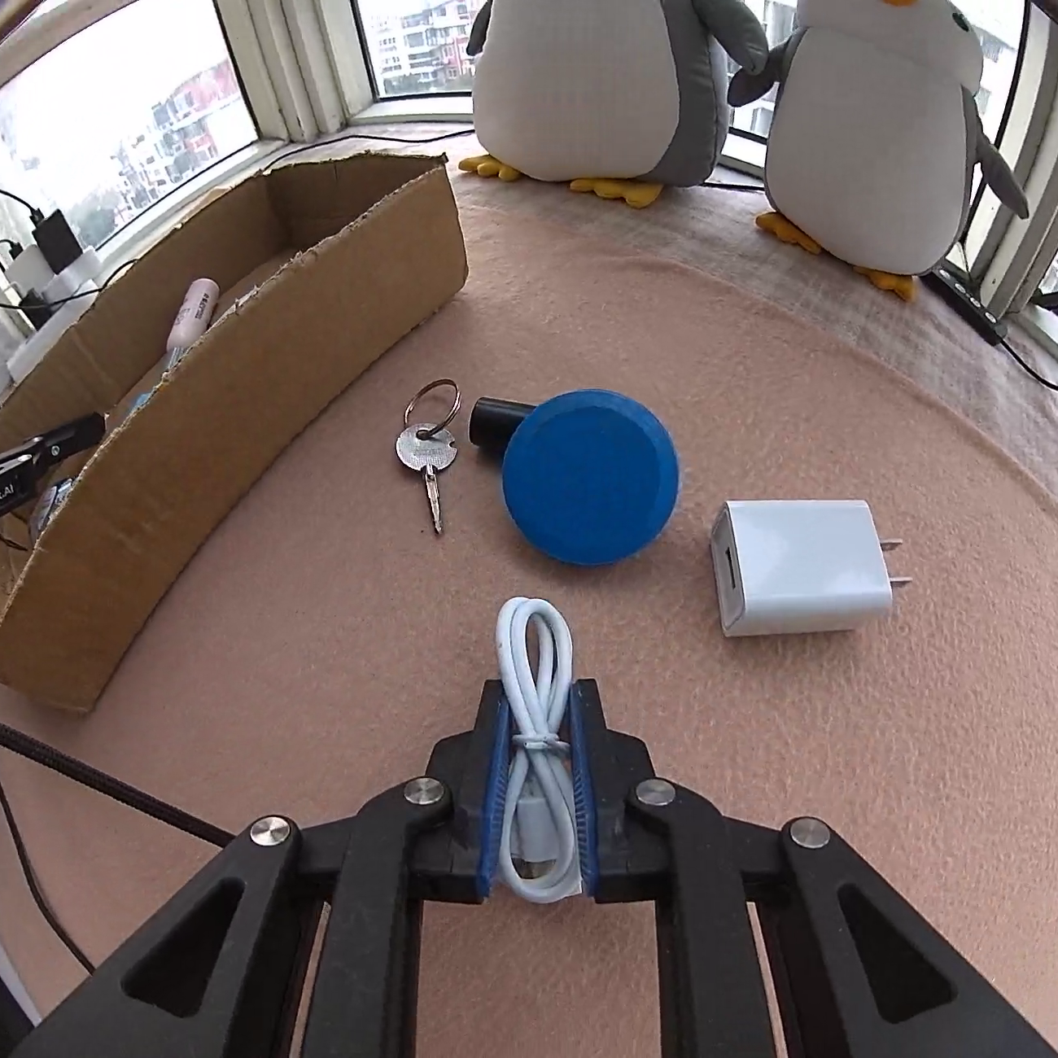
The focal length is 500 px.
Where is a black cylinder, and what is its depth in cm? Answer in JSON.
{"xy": [496, 421], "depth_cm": 15.4}
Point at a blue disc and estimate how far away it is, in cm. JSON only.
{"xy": [588, 486], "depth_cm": 13.1}
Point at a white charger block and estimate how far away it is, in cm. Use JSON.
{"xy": [800, 567], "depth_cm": 11.8}
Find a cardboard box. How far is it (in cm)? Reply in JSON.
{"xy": [227, 424], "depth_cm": 13.8}
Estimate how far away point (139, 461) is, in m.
0.112
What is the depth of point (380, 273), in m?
0.155
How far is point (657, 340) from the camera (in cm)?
18.6
